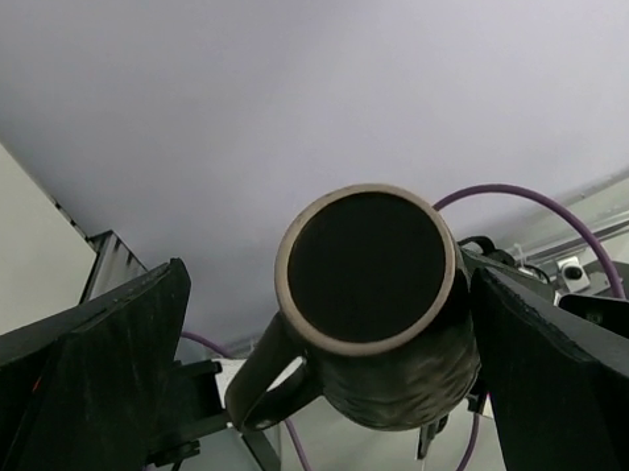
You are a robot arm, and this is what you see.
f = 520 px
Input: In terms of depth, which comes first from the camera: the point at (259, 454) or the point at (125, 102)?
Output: The point at (125, 102).
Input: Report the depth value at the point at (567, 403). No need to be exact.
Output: 8 cm.
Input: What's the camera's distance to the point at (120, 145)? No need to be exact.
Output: 65 cm.
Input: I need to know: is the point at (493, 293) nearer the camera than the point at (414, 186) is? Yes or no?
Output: Yes.
